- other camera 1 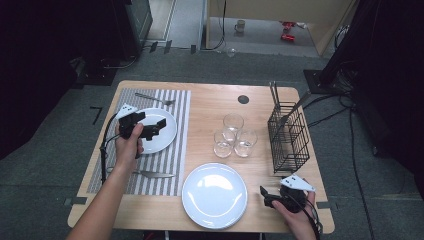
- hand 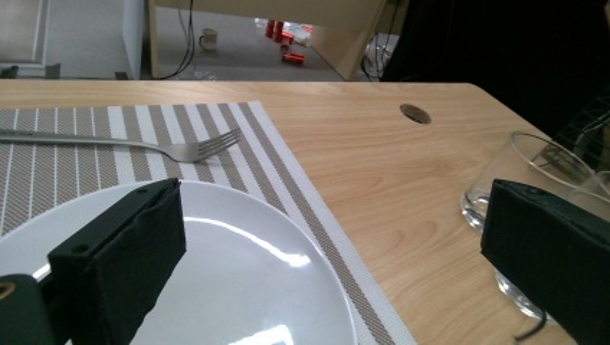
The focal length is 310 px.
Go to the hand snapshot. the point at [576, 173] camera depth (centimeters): 27.2
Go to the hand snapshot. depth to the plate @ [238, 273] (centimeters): 19.9
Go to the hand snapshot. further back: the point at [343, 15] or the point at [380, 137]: point at [343, 15]
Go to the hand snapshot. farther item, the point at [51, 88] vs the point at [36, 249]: point at [51, 88]
